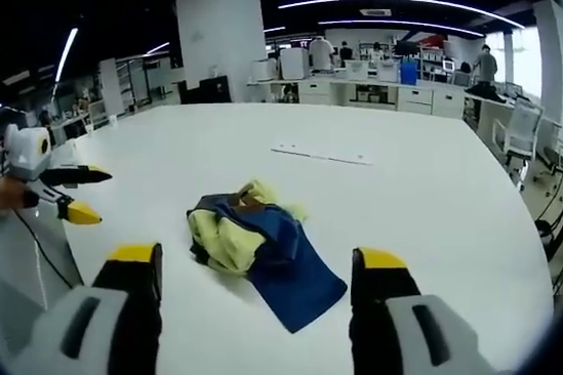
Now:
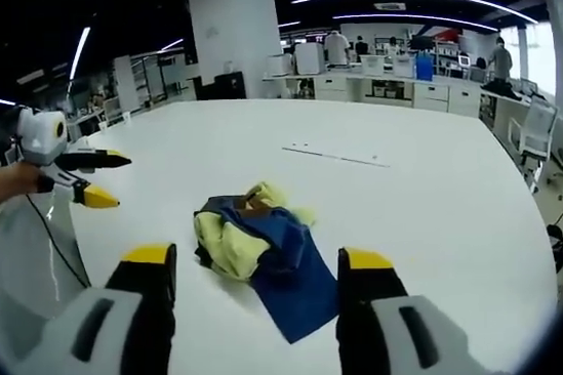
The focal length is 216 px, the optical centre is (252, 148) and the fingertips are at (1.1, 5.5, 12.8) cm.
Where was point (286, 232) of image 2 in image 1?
[280, 226]
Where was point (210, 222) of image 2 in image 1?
[206, 219]
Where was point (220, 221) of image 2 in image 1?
[216, 218]
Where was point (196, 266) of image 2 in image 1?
[191, 263]
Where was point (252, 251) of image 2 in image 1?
[249, 244]
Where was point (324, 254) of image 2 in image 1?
[317, 247]
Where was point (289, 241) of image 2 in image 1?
[284, 234]
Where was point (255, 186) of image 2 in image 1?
[248, 184]
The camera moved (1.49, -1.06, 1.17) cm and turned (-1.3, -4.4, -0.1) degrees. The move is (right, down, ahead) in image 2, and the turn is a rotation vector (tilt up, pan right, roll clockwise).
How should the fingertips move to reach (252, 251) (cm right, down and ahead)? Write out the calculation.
In image 1: (249, 244)
Lens distortion: small
With the camera's turn undone = (249, 244) rotated by (1.3, 4.4, 0.1) degrees = (265, 238)
Parallax in x = 265 - 252 = 13 px
Pixels from centre = 265 - 252 = 13 px
Depth = (focal length * move right - pixels from centre * move ahead) / parallax = (216 * 1.49 - 13 * 1.17) / 13 = (321.84 - 15.21) / 13 = 306.63 / 13 = 23.6 cm
Right of the camera ≈ 0.0 cm
Down from the camera ≈ 12.3 cm
Offset = (right, down, depth) - fingertips = (0.0, 12.3, 23.6) - (1.1, 5.5, 12.8) = (-1.1, 6.8, 10.8) cm
If I closed now, would that point be between the fingertips? no
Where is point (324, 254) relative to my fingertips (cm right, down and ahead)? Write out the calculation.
In image 1: (317, 247)
Lens distortion: too large to triangulate
Depth ≈ 26.3 cm
Right of the camera ≈ 10.0 cm
Down from the camera ≈ 14.8 cm
Offset = (right, down, depth) - fingertips = (10.0, 14.8, 26.3) - (1.1, 5.5, 12.8) = (8.9, 9.3, 13.5) cm
If I closed now, would that point be between the fingertips? no
